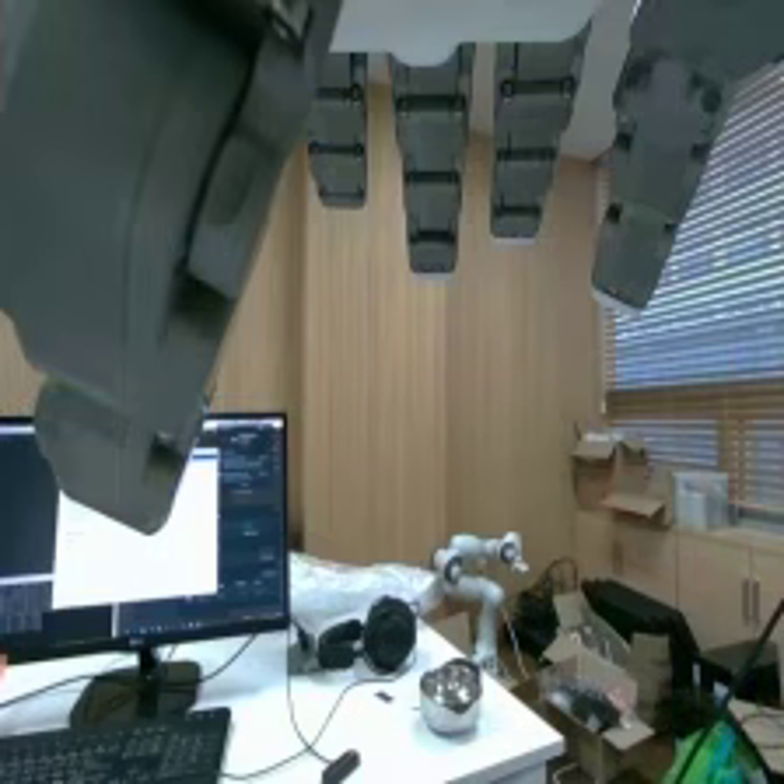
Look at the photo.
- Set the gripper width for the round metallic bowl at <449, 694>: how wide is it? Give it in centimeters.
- 10.1 cm
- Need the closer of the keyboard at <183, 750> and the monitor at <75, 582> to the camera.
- the keyboard
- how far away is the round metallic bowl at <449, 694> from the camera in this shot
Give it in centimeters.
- 80.5 cm
